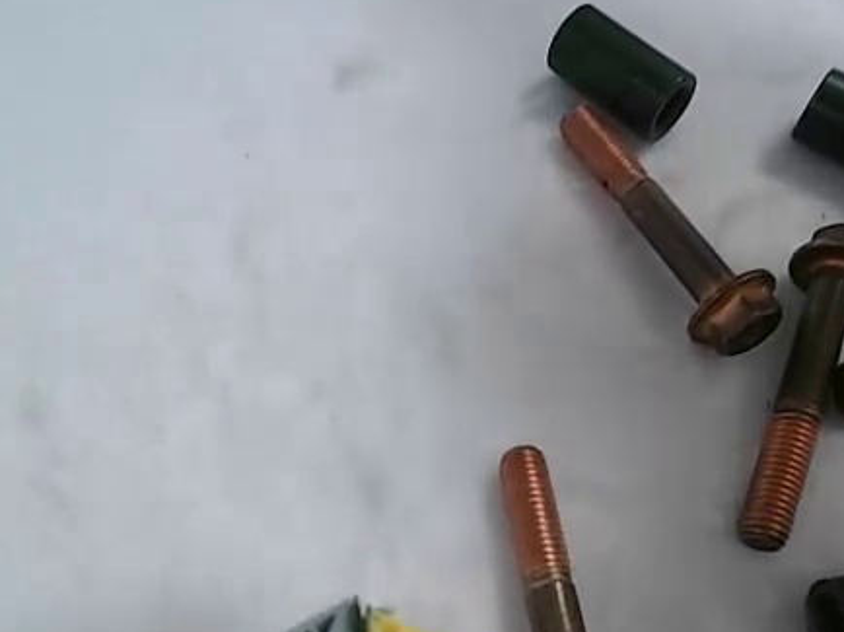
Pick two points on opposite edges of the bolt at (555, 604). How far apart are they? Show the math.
Physical span ≈ 1.0 cm
Opposite edges: (528, 611), (577, 600)
Apparent span = sqrt((577 - 528)^2 + (611 - 600)^2) = 50 px
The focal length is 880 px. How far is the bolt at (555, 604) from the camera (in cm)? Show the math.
Depth = focal length * physical span / apparent span = 880 * 1.0 / 50 = 17.6 cm
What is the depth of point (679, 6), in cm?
24.6
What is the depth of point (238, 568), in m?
0.19
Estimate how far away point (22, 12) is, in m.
0.26
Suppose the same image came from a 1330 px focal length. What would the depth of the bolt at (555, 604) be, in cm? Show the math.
Depth = focal length * physical span / apparent span = 1330 * 1.0 / 50 = 26.6 cm
